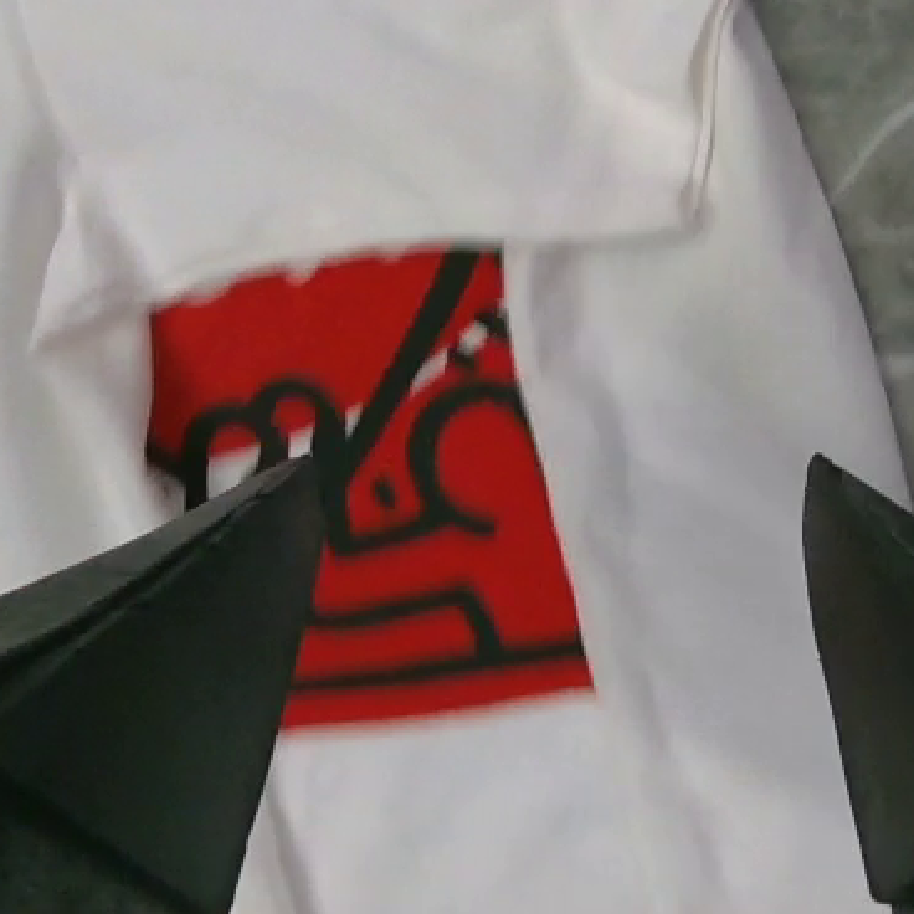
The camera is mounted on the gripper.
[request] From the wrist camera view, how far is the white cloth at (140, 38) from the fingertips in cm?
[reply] 15.3 cm.
